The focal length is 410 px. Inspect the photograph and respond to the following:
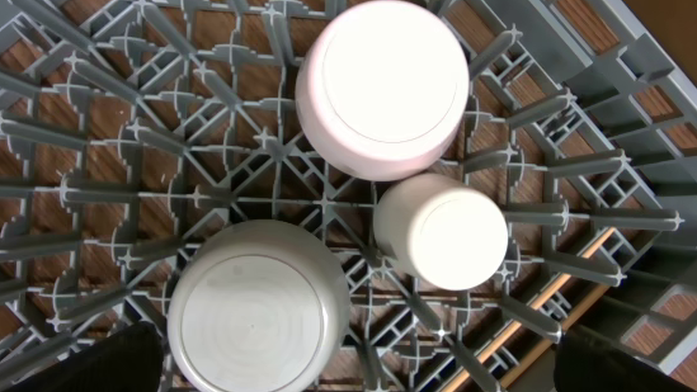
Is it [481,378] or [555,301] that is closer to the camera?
[481,378]

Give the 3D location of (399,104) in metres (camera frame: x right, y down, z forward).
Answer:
(0.030, -0.054, 0.244)

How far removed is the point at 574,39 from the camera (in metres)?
0.285

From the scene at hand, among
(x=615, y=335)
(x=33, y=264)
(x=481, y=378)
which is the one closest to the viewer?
(x=481, y=378)

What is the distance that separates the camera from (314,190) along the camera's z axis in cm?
32.0

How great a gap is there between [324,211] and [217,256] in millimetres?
99

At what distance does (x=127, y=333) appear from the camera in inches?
3.34

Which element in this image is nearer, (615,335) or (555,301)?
(615,335)

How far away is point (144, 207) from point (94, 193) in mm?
38

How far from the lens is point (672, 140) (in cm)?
28.6

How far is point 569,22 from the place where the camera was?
28.4 centimetres

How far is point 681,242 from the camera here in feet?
1.002

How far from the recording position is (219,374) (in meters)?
0.234

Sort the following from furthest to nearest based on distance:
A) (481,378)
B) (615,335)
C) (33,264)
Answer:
(33,264) > (615,335) > (481,378)

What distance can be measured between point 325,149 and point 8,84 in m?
0.230

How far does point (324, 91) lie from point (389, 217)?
0.284 feet

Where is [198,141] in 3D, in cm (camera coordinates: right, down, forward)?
(-11.5, -4.2, 31.9)

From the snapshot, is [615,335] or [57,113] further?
[57,113]

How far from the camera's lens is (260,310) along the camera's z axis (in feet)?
0.774

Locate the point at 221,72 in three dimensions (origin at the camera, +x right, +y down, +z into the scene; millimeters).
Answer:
(-99, -96, 324)

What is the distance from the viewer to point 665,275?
29.8 centimetres

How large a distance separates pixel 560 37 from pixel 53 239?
38.0 centimetres

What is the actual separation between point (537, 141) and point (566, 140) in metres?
0.025
